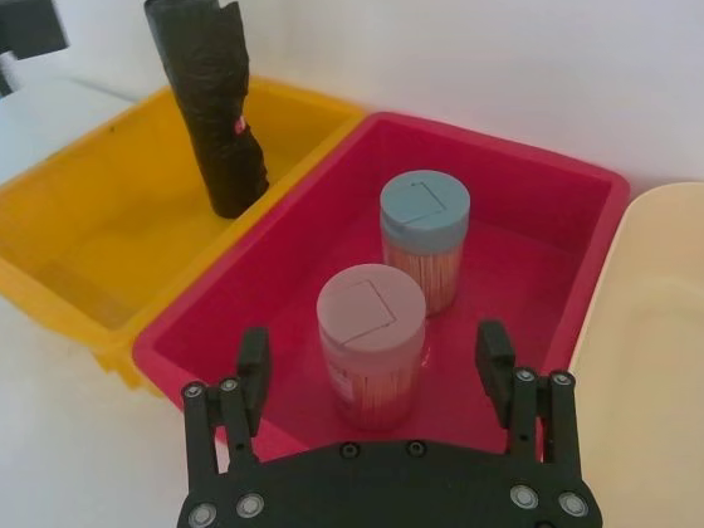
- the pink-lidded jar near [370, 307] grasp width: 4.6 cm
- the pink-lidded jar near [370, 307] observed depth: 23.1 cm
